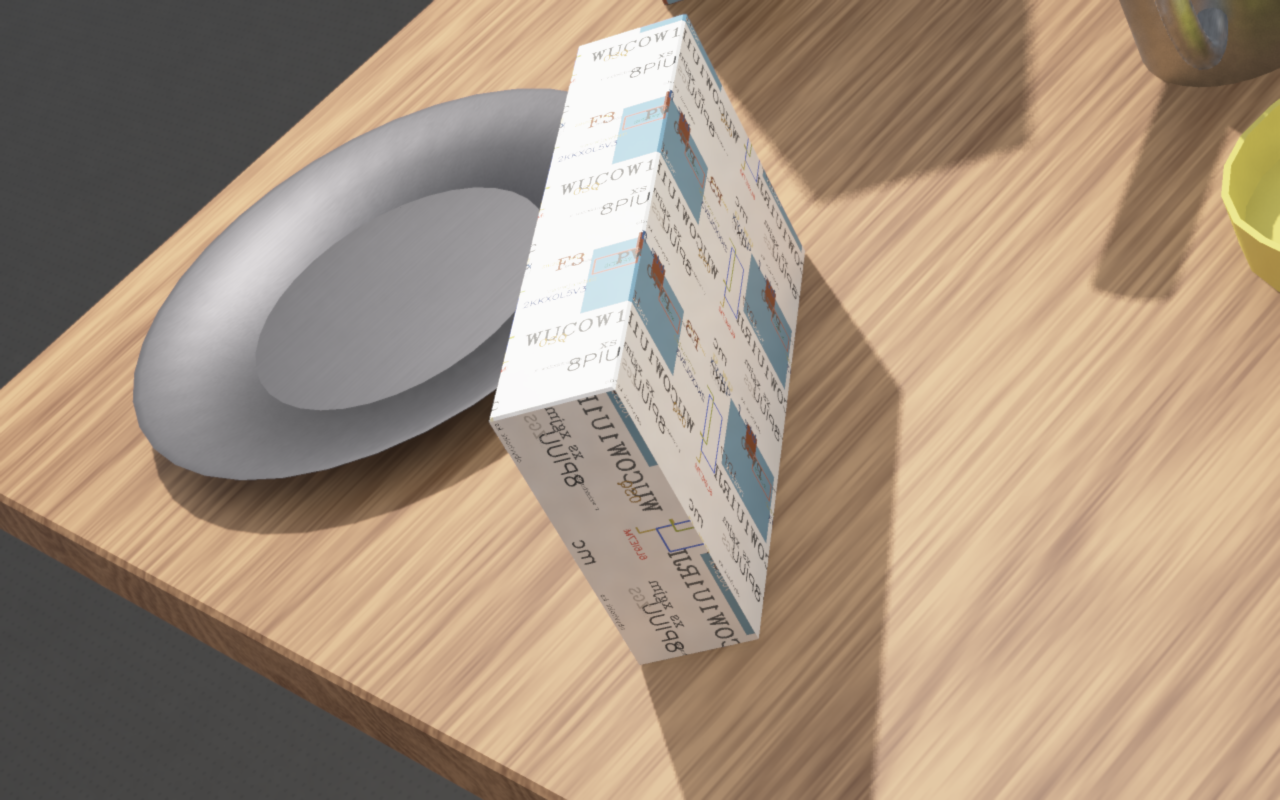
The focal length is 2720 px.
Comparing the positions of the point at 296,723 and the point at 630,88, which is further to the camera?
the point at 296,723

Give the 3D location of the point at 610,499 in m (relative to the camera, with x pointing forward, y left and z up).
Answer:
(0.728, 0.008, -0.027)

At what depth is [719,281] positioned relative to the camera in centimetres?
79.9

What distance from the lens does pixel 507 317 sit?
3.032ft

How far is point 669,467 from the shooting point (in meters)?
0.724

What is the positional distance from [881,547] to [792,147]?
214 millimetres

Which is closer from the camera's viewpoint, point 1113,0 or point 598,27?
point 1113,0

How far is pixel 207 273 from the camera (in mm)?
1014

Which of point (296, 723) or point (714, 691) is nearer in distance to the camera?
point (714, 691)

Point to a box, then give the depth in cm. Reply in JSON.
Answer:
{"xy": [656, 345], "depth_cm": 73.7}

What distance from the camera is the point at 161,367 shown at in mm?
977

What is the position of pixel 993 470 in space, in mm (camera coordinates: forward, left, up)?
(769, -100, -20)

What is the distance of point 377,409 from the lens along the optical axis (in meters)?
0.908

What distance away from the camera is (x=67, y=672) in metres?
1.981

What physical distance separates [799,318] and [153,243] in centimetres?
162.7

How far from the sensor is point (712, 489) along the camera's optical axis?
2.464ft

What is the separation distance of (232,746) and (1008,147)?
3.545ft
